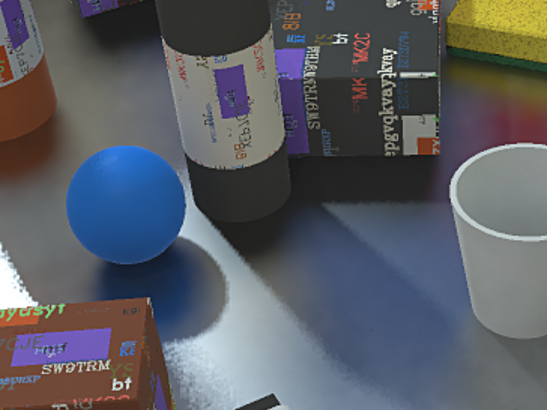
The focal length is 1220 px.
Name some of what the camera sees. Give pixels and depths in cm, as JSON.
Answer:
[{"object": "sponge", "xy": [540, 24], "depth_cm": 80.6}, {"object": "bottle", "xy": [218, 38], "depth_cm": 64.5}]

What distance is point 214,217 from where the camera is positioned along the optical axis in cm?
72.8

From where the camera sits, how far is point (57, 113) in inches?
32.76

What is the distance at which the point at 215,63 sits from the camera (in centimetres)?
65.5

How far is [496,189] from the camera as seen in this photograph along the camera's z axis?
637 millimetres

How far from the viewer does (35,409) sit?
0.522 meters
